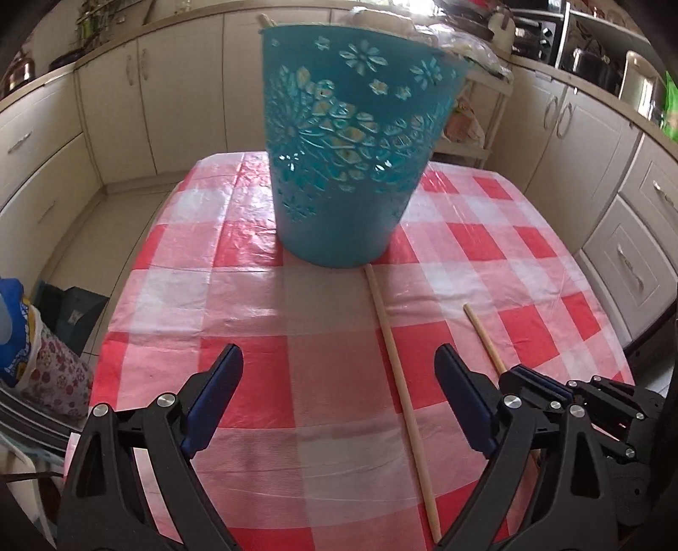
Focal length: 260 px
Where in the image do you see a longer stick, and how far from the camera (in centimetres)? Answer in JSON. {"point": [401, 390], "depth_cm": 13.6}
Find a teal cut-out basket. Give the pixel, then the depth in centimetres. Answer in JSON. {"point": [348, 144], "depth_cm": 11.6}
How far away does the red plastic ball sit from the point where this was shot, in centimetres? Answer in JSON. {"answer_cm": null}
